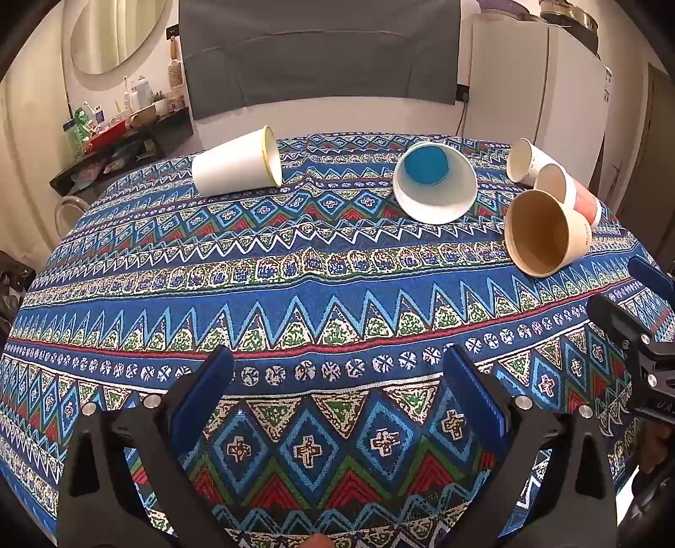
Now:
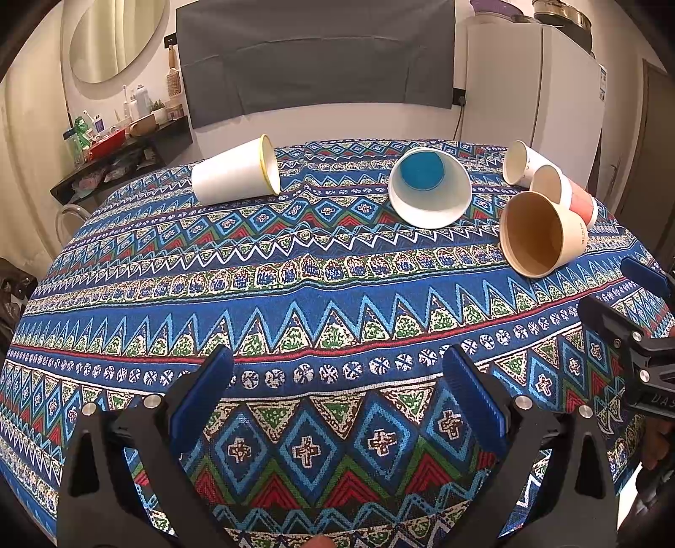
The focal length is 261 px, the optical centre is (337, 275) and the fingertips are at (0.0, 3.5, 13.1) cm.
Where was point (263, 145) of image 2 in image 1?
[266, 136]
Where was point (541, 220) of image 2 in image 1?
[546, 219]
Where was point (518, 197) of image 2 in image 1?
[523, 195]
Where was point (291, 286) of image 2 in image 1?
[293, 280]
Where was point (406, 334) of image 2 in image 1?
[409, 332]
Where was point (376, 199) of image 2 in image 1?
[379, 193]
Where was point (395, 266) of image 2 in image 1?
[399, 261]
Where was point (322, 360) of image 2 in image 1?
[324, 357]
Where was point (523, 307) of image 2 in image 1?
[527, 306]
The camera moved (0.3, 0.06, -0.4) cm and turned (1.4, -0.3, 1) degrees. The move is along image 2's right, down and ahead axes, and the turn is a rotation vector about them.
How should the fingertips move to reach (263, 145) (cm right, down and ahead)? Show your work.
Match in image 1: (266, 136)
Lens distortion: too large to triangulate
Depth ~ 24.1 cm
Right of the camera ~ -7.7 cm
Down from the camera ~ -13.6 cm
From the fingertips = (right, down, depth) - fingertips = (-7.7, -13.6, 24.1) - (0.0, 3.5, 13.1) = (-7.7, -17.1, 11.0) cm
Between the fingers? no
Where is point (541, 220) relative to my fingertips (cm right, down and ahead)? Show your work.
Match in image 1: (546, 219)
Lens distortion: too large to triangulate
Depth ~ 17.7 cm
Right of the camera ~ 18.4 cm
Down from the camera ~ -4.9 cm
From the fingertips = (right, down, depth) - fingertips = (18.4, -4.9, 17.7) - (0.0, 3.5, 13.1) = (18.4, -8.4, 4.6) cm
Between the fingers? no
